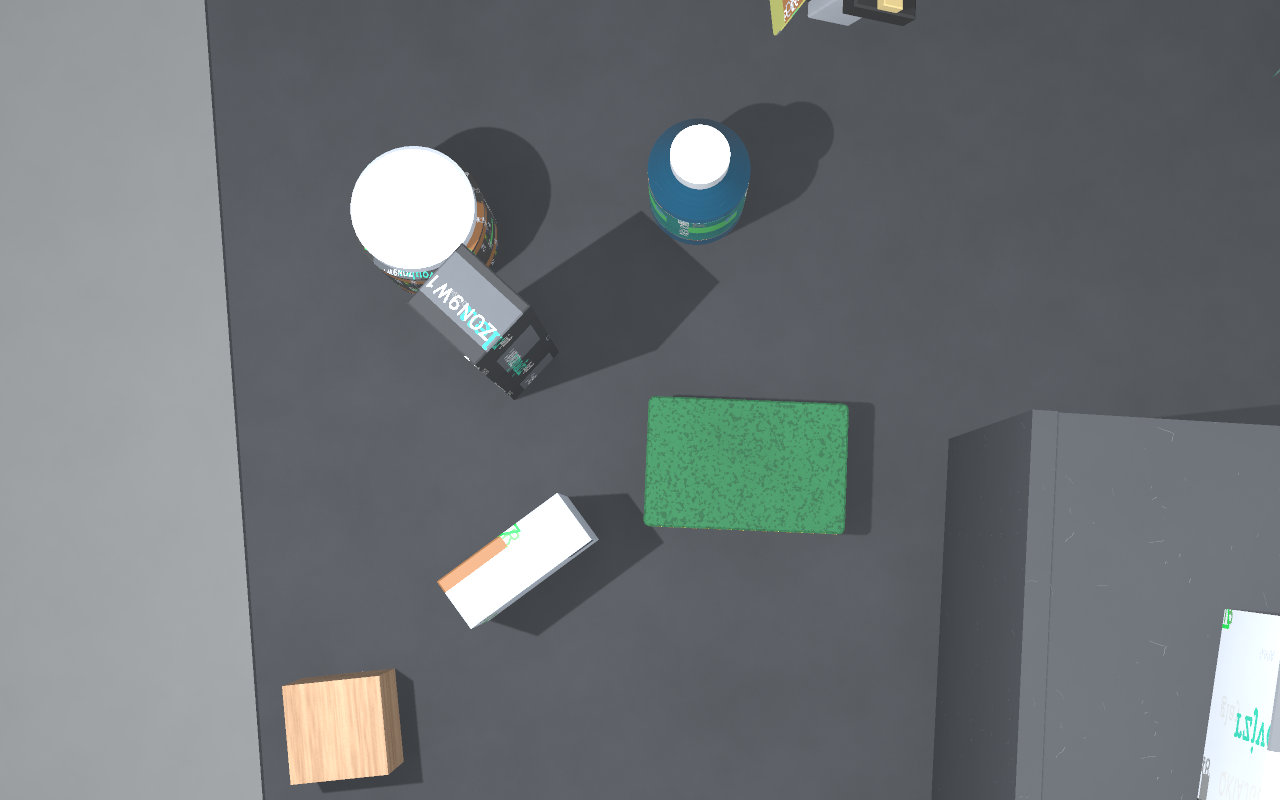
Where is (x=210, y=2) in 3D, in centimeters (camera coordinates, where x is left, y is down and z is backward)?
(24.4, -22.6, -97.5)

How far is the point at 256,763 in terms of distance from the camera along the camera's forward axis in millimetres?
1539

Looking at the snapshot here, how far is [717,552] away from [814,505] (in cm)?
6.5

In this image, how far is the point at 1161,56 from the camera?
37.89 inches

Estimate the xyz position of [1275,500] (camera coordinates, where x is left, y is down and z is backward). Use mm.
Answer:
(-268, 42, -723)

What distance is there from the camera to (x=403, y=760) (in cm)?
93.9

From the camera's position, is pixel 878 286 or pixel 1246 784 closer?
pixel 1246 784

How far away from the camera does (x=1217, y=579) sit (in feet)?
2.366

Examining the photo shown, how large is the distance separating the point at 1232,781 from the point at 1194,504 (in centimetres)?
11.7

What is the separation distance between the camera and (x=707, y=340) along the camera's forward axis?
95.5cm

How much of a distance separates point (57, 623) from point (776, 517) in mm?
886

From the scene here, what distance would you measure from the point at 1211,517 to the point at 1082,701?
0.095 m

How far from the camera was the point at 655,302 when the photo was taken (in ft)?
3.139

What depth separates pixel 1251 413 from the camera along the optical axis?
3.103 feet

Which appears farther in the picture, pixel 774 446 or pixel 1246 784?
pixel 774 446

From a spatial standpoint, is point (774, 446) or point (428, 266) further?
point (774, 446)

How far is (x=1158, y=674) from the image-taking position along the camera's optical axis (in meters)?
0.718
